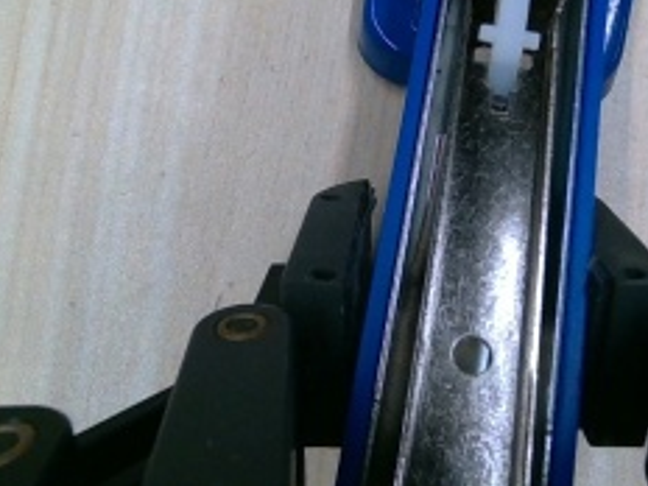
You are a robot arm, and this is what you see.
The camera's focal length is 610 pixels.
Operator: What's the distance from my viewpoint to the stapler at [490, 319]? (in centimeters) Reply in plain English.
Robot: It's about 6.8 centimetres away.
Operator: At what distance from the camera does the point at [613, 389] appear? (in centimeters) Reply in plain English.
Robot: Depth: 6.8 centimetres.
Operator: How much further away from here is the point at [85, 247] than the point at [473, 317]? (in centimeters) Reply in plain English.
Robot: Around 5.2 centimetres, I think.
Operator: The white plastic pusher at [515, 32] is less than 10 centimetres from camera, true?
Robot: yes
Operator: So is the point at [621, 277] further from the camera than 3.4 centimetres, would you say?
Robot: yes
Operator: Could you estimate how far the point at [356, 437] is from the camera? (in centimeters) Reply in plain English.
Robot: The camera is 6.6 centimetres from the point at [356, 437].
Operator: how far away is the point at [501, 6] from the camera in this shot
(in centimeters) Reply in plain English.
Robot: The camera is 7.5 centimetres from the point at [501, 6].
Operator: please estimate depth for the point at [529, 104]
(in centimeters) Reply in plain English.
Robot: The camera is 7.4 centimetres from the point at [529, 104].
